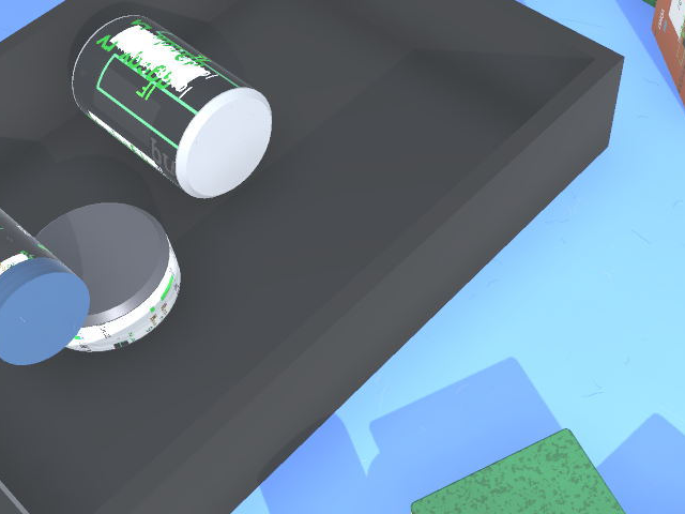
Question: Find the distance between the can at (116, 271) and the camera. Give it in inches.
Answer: 20.9 inches

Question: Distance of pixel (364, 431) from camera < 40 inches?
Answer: yes

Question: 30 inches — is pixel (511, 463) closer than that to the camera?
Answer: yes

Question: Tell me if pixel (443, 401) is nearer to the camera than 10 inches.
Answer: no

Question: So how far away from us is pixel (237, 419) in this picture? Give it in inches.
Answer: 17.0 inches

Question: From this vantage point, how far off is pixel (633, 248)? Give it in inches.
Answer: 21.7 inches

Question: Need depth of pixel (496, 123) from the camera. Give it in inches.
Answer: 24.2 inches

